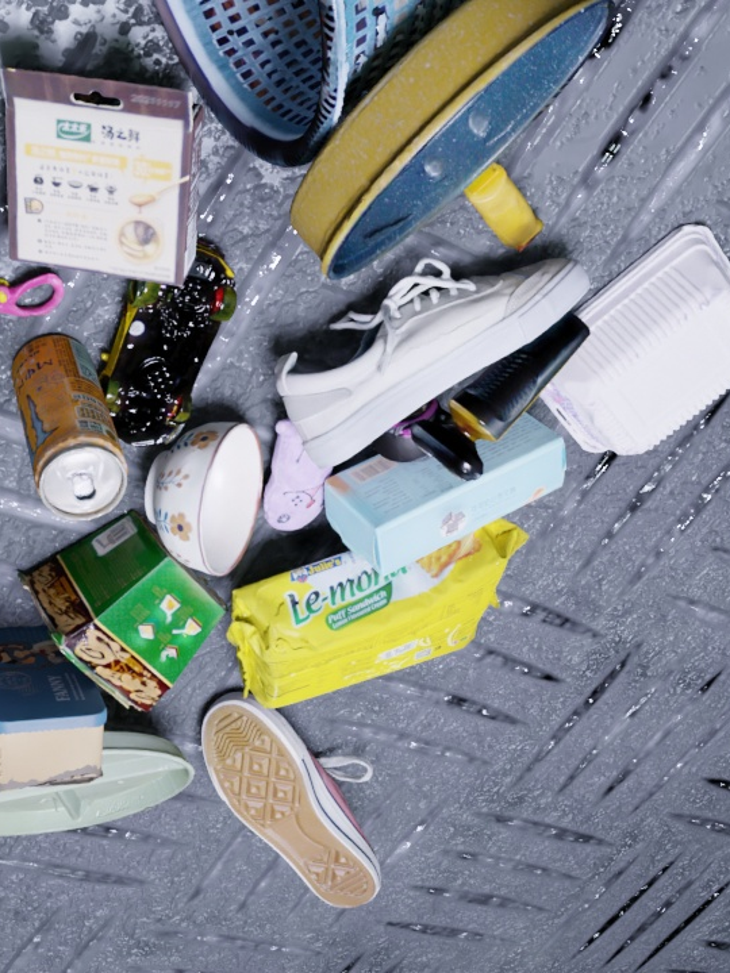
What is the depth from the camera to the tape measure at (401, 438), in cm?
94.0
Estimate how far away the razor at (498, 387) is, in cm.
91.0
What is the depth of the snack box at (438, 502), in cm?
95.1
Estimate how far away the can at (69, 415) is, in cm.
81.3
